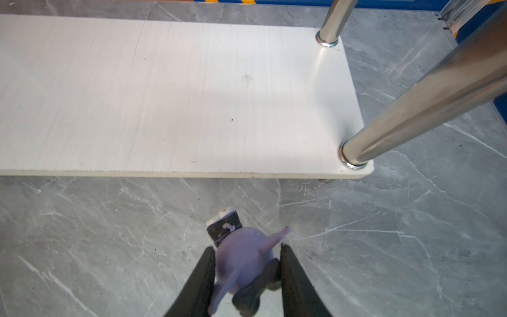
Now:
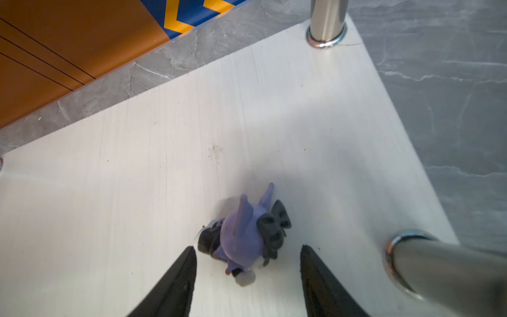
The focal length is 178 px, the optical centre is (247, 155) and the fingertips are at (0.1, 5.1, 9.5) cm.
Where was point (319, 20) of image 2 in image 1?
[328, 27]
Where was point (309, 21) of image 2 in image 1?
[319, 28]
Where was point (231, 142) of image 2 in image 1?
[259, 77]
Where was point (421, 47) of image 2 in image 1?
[366, 77]
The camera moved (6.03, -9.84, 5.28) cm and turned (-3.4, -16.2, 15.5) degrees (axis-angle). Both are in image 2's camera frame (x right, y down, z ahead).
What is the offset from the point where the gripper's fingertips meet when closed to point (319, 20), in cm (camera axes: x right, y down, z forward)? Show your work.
Same point in image 1: (328, 27)
Lens distortion: small, but non-square pixels can throw off triangulation
Estimated depth ≈ 13.2 cm
Right of the camera ≈ 5.3 cm
Down from the camera ≈ -9.3 cm
Offset = (right, down, depth) − fingertips = (5.3, -9.3, 13.2) − (0.1, 5.1, 9.5) = (5.2, -14.4, 3.7) cm
Between the fingers? no
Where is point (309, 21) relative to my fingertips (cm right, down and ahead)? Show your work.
Same point in image 1: (319, 28)
Lens distortion: small, but non-square pixels can throw off triangulation
Estimated depth ≈ 15.4 cm
Right of the camera ≈ 5.4 cm
Down from the camera ≈ -10.8 cm
Offset = (right, down, depth) − fingertips = (5.4, -10.8, 15.4) − (0.1, 5.1, 9.5) = (5.3, -15.9, 5.9) cm
Between the fingers? no
